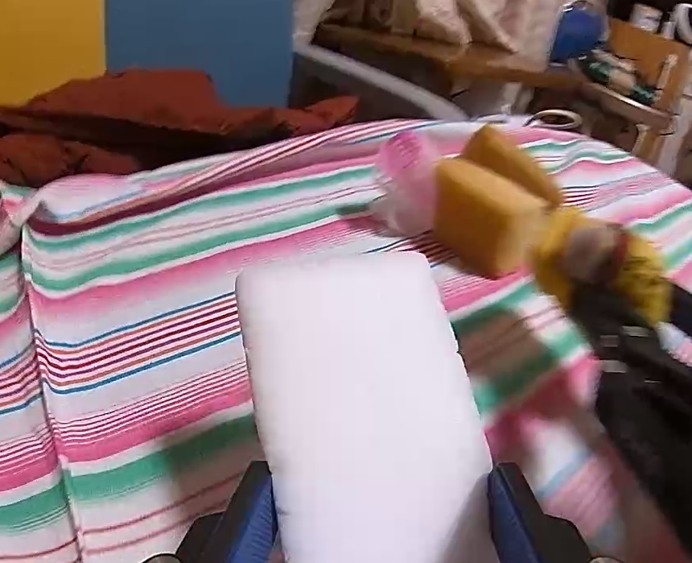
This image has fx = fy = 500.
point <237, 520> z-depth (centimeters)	8.9
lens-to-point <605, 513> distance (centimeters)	16.9
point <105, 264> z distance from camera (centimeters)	26.6
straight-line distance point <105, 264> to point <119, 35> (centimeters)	66.6
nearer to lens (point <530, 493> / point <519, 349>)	point <530, 493>
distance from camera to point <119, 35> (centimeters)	71.6
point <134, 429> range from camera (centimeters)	18.0
